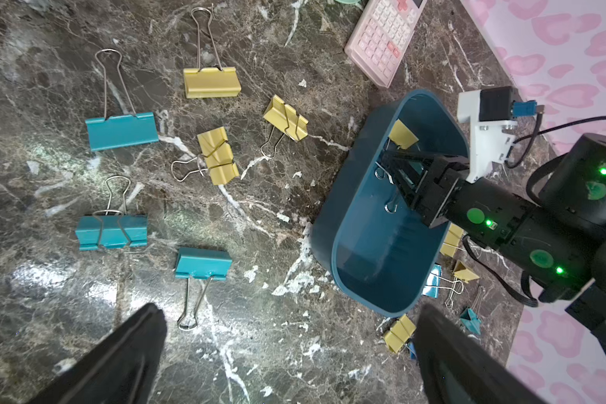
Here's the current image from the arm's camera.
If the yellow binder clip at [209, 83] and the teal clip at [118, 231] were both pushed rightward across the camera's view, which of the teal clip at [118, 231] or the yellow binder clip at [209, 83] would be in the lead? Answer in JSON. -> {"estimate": "the yellow binder clip"}
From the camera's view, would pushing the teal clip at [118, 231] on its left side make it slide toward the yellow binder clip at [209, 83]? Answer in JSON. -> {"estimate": "yes"}
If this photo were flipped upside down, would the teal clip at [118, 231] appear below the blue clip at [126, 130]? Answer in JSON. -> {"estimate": "no"}
